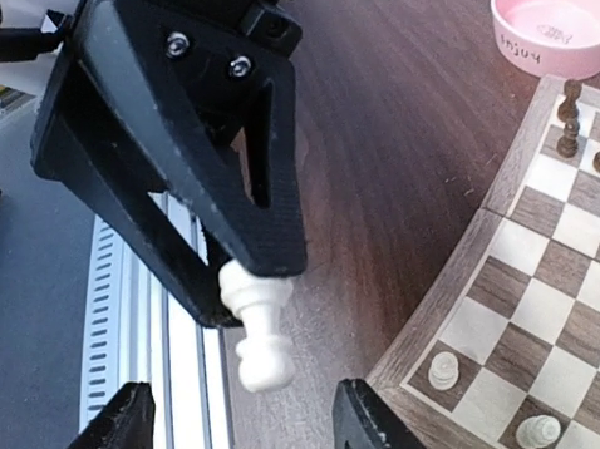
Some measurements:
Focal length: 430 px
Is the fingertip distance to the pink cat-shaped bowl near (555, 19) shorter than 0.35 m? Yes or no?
No
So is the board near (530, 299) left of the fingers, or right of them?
right
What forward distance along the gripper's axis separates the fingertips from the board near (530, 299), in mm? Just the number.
87
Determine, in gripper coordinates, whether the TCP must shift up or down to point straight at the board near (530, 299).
down
